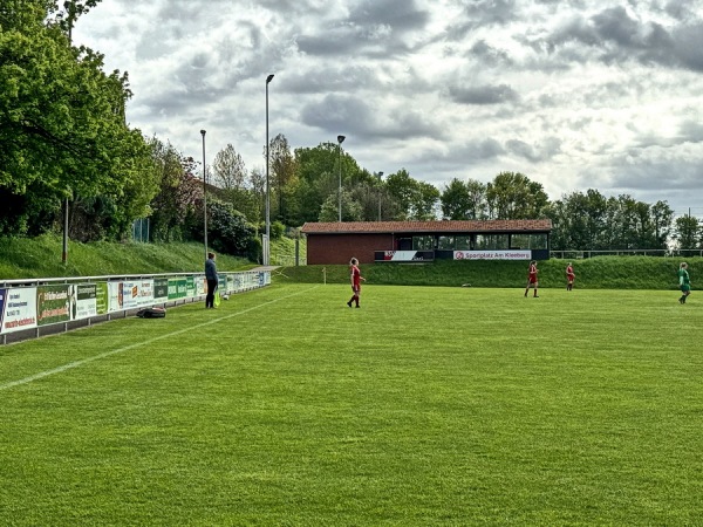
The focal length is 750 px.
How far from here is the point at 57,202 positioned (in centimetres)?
4009

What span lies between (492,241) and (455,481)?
65328 mm

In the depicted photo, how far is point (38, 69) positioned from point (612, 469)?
2510cm

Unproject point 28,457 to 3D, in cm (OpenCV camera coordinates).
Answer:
(-257, 154, 597)

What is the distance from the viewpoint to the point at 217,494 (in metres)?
5.04

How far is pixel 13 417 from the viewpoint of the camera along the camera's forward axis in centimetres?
759

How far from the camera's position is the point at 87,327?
18.8 m

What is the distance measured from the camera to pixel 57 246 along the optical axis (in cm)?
4175

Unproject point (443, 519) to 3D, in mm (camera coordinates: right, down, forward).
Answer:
(559, 1555, 4559)

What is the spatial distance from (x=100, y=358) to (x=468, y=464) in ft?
27.7

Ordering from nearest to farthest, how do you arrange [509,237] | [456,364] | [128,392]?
[128,392], [456,364], [509,237]

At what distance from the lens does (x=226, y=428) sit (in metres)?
7.07

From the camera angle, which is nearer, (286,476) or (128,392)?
(286,476)

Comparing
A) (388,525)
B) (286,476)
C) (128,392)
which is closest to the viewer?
(388,525)

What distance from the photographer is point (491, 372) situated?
421 inches

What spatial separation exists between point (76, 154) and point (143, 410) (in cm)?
2307

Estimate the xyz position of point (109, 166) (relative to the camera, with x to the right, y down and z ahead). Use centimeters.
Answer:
(-939, -375, 2912)

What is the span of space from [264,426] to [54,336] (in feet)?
35.6

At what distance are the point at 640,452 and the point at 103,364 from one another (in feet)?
27.5

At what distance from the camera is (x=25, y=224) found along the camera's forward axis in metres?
39.1

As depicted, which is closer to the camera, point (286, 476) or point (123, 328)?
point (286, 476)

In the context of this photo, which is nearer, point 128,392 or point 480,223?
point 128,392

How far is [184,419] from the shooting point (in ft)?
24.5
